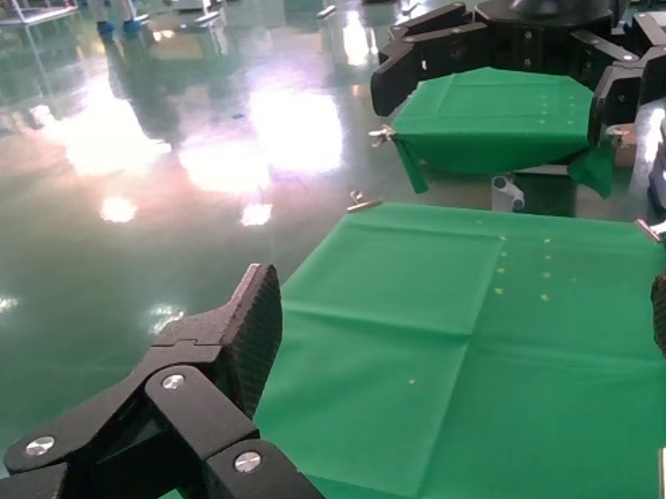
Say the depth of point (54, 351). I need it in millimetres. I'd say 2014 mm.
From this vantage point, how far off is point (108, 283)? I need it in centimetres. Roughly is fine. Depth: 231 cm.
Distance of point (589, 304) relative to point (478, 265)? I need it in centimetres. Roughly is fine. About 20 cm.
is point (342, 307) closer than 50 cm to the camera No.
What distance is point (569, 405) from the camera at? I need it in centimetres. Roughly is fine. The depth is 69 cm.
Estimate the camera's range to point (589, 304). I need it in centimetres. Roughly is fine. It's roughly 84 cm from the lens.
